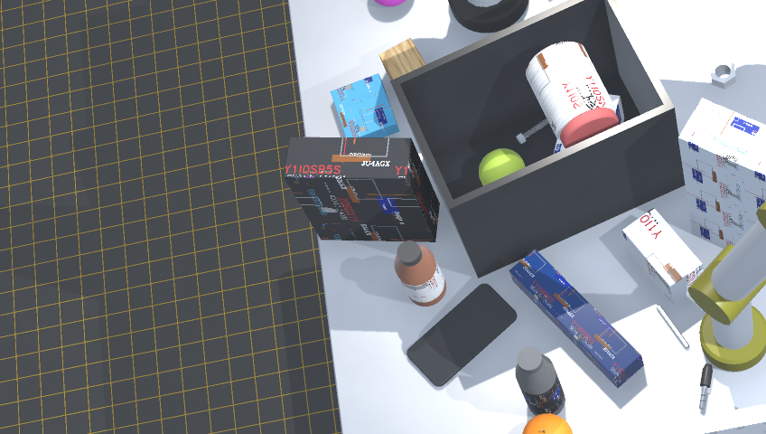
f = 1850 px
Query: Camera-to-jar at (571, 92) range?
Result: 7.5 feet
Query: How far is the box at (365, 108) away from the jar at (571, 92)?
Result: 1.2 feet
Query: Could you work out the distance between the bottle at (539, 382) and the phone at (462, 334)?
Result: 0.6 feet
